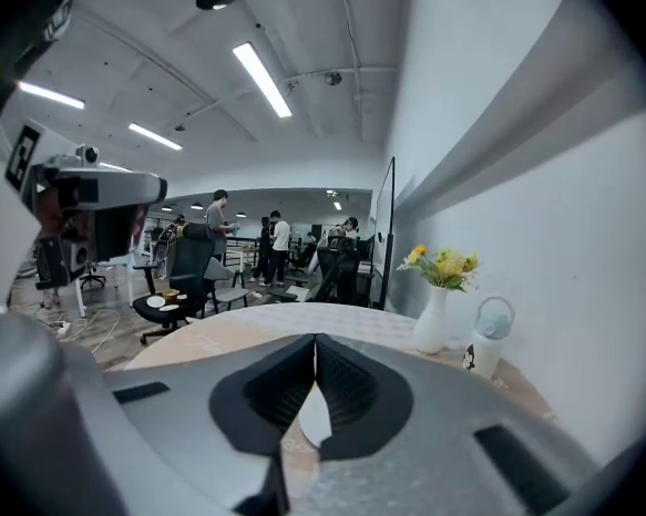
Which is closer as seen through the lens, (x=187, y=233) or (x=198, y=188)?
(x=187, y=233)

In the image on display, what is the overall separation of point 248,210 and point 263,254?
2.50 meters

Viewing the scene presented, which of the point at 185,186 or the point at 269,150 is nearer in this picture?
the point at 269,150

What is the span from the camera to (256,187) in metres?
3.46

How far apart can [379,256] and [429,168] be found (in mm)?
940

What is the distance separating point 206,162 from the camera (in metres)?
3.70

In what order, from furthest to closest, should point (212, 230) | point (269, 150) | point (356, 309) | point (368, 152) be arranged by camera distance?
point (269, 150), point (368, 152), point (212, 230), point (356, 309)

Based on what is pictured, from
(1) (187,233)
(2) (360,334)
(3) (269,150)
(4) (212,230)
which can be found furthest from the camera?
(3) (269,150)

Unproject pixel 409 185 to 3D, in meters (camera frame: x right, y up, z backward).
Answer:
(0.687, 0.568, -1.184)

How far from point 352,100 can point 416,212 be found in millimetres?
2037

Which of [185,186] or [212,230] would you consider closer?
[212,230]

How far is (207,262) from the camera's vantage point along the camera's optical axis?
134.3 centimetres

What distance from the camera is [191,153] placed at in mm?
3787

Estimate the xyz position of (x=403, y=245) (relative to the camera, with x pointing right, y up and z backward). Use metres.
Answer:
(0.950, 0.146, -1.865)

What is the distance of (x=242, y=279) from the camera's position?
1.94 meters

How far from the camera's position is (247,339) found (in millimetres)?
441

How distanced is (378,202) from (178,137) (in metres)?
5.11

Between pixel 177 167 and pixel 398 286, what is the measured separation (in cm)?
689.1

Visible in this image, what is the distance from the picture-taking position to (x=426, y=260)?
19.24 inches

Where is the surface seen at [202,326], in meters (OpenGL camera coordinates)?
(-0.393, -0.227, -0.453)

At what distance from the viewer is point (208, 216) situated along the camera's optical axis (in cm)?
196.0

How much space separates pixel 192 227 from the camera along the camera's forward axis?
139.4cm

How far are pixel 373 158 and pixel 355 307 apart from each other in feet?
9.97
